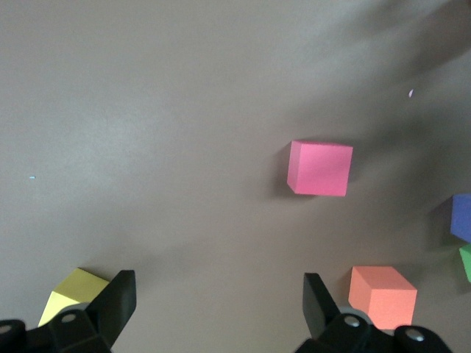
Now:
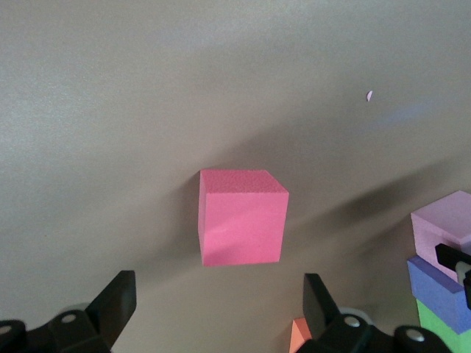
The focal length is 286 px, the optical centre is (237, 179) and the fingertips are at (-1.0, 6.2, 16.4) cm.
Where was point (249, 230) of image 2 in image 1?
[326, 170]
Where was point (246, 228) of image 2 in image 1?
[324, 168]
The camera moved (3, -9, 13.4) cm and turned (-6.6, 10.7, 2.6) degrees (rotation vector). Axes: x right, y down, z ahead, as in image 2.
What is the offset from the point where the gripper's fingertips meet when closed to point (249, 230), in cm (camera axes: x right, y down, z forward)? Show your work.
Match in image 1: (326, 170)
Lens distortion: small
Without the rotation = (326, 170) rotated by (6.6, -10.7, -2.6) degrees = (269, 135)
Shift in y = 135 - 230 = -95 px
Pixels from centre = 135 - 179 = -44 px
Depth = (focal length * move down - pixels from centre * move ahead) / shift = (286 * (-9) - (-44) * 13.4) / (-95) = (-2574 - (-589.6)) / (-95) = -1984.4 / (-95) = 20.9 cm
Right of the camera = (x - centre x) * depth / focal length = (249 - 237) * 20.9 / 286 = 0.9 cm
Down from the camera = (y - centre y) * depth / focal length = (230 - 179) * 20.9 / 286 = 3.7 cm
Offset = (right, down, depth) - fingertips = (0.9, 3.7, 20.9) - (-1.0, 6.2, 16.4) = (1.9, -2.5, 4.5) cm
Would closing now pinch that exact spot? no
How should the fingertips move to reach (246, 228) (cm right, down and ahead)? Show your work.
Match in image 1: (324, 168)
Lens distortion: small
Without the rotation = (324, 168) rotated by (6.6, -10.7, -2.6) degrees = (267, 133)
Shift in y = 133 - 228 = -95 px
Pixels from centre = 133 - 179 = -46 px
Depth = (focal length * move down - pixels from centre * move ahead) / shift = (286 * (-9) - (-46) * 13.4) / (-95) = (-2574 - (-616.4)) / (-95) = -1957.6 / (-95) = 20.6 cm
Right of the camera = (x - centre x) * depth / focal length = (246 - 237) * 20.6 / 286 = 0.6 cm
Down from the camera = (y - centre y) * depth / focal length = (228 - 179) * 20.6 / 286 = 3.5 cm
Offset = (right, down, depth) - fingertips = (0.6, 3.5, 20.6) - (-1.0, 6.2, 16.4) = (1.6, -2.7, 4.2) cm
Would closing now pinch that exact spot? no
